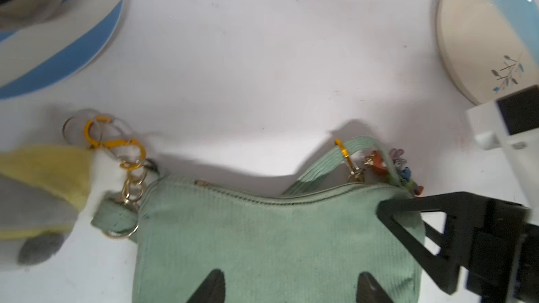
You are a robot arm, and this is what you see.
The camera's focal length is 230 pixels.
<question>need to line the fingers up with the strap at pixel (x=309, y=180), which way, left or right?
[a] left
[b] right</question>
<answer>b</answer>
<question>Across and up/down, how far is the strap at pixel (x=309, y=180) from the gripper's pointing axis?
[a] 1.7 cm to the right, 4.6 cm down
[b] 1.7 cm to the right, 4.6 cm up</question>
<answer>a</answer>
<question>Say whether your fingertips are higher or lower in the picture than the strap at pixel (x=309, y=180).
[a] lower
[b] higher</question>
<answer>a</answer>
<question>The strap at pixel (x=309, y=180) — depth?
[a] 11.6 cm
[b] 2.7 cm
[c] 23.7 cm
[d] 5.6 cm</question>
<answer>c</answer>
